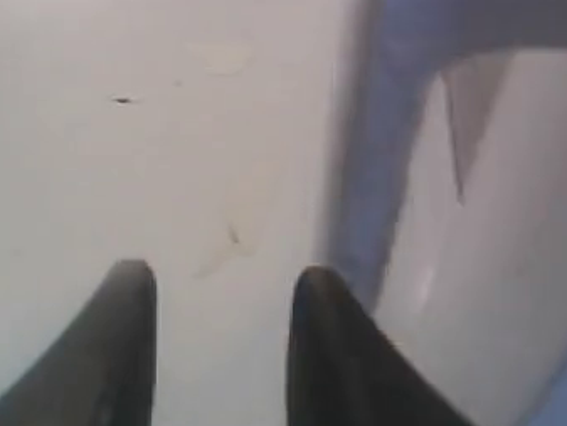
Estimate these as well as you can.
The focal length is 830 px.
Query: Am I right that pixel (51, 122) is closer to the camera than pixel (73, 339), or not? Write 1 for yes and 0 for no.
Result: 0
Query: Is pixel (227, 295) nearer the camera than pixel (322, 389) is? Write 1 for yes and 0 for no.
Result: 0
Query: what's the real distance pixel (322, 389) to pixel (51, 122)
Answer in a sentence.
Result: It's about 11.9 inches.
